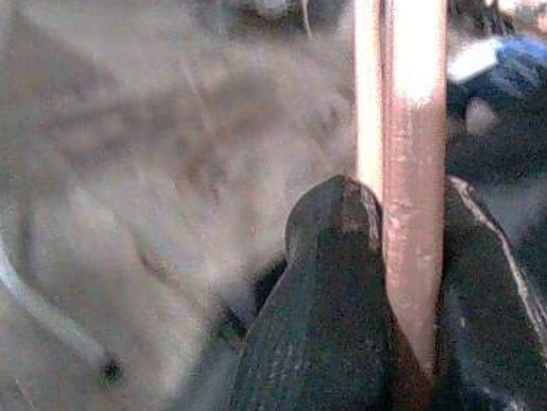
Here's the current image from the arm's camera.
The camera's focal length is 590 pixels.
Is the gap between the camera and the spot at <170, 267> smaller than 300 cm? (yes/no) Answer: Yes
How far from the spot at <327, 246> is the spot at <34, 285> (centimeters)? Answer: 102.5 cm or so.
Is the spot at <411, 387> farther from the camera than the spot at <34, 285>, or is it the other way around? Answer: The spot at <34, 285> is further away.
distance camera the spot at <353, 270>
(in centimeters) Answer: I'd say 6.8 cm.
depth from camera for the spot at <42, 407>
(in centimeters) Answer: The depth is 88.8 cm.
Depth of the spot at <134, 371> from the viewer (centimeters)? Answer: Maybe 95.0 cm.
Is the spot at <327, 246> nearer than 17 cm to the camera or not? (yes/no) Answer: Yes
